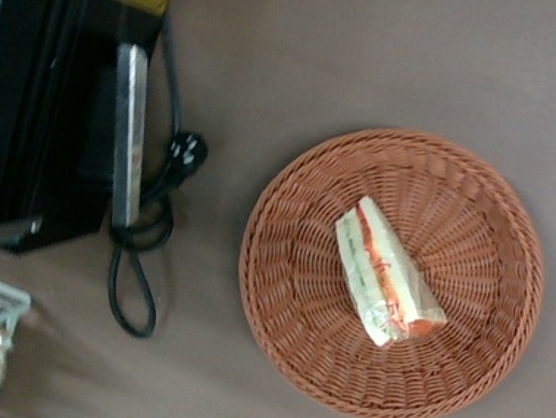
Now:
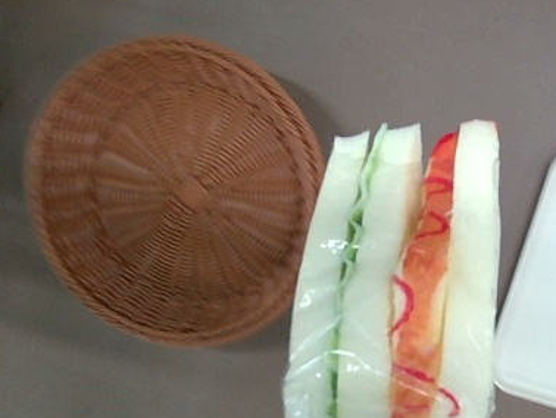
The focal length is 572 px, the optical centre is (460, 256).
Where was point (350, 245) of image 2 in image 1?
out of view
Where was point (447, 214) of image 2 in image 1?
out of view
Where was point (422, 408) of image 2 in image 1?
out of view
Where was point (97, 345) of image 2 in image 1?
[261, 394]
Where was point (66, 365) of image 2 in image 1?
[226, 408]
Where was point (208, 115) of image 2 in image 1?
[422, 201]
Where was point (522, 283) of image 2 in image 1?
out of view
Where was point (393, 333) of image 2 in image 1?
out of view
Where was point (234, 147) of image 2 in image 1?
[442, 235]
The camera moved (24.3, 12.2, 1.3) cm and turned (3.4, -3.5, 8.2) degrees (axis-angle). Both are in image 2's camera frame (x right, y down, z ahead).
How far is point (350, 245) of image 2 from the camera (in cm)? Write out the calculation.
Match in image 1: out of view, so can't triangulate
Depth ≈ 14.3 cm
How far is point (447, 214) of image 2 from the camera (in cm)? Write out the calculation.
Match in image 1: out of view, so can't triangulate
Depth ≈ 14.6 cm
